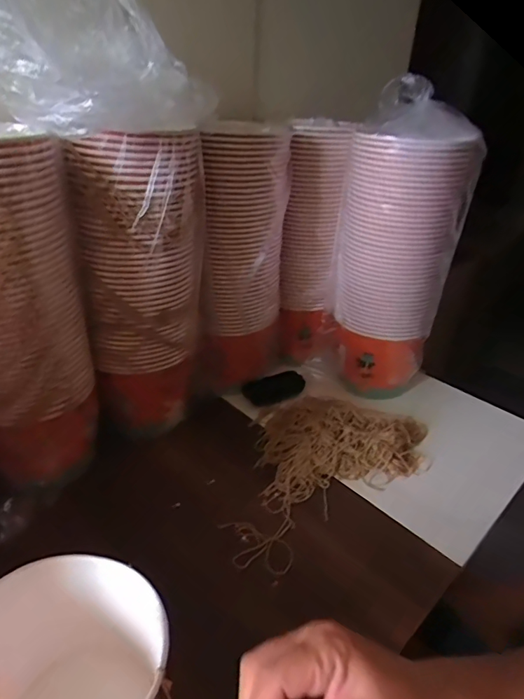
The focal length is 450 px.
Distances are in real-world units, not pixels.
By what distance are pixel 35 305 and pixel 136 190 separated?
0.551 feet

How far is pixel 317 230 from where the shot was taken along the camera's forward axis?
2.501 ft

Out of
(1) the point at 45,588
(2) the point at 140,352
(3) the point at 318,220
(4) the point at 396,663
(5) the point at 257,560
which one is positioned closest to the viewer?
(4) the point at 396,663

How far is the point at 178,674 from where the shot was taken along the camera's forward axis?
0.494 meters

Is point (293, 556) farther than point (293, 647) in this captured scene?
Yes

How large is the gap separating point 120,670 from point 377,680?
260mm

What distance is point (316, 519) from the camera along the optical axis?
596mm

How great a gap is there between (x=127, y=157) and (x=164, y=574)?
19.56 inches

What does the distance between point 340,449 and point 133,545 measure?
31.7cm

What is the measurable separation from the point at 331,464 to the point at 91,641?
382 mm

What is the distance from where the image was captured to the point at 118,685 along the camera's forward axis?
39.5 centimetres

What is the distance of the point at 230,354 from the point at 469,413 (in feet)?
1.605

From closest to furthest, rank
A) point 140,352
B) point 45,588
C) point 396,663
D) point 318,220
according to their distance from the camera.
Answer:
point 396,663
point 45,588
point 140,352
point 318,220

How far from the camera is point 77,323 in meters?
0.551

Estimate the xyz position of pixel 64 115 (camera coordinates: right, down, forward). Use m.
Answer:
(-0.189, -0.224, 0.435)

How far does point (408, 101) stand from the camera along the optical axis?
72.6 centimetres

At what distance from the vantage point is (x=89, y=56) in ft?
1.757

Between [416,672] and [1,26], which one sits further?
[1,26]

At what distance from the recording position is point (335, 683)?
244 mm

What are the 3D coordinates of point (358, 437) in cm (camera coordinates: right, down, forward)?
(14.5, 13.3, 68.5)

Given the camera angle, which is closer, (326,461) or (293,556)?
(293,556)

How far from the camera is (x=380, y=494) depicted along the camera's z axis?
63.9 cm

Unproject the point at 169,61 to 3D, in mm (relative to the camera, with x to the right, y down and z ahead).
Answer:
(-104, -322, 508)
